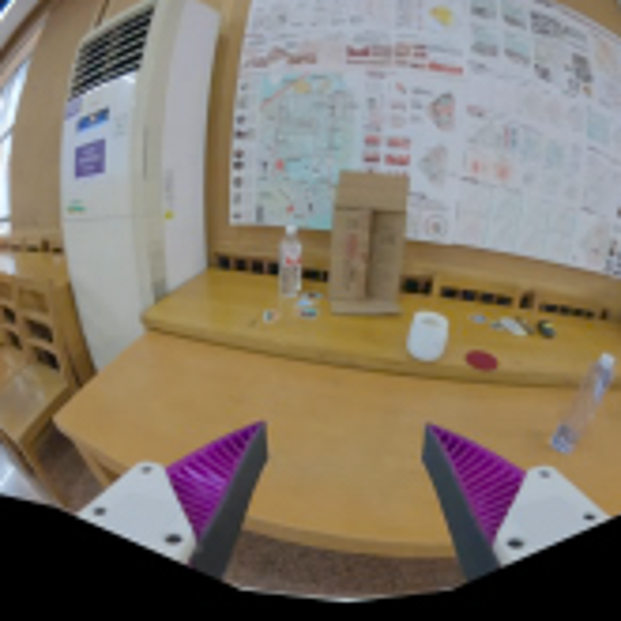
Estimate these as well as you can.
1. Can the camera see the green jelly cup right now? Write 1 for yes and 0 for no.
0
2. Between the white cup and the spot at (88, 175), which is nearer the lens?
the white cup
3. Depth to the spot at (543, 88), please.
73.5 cm
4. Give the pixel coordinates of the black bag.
not in view
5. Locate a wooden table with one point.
(340, 449)
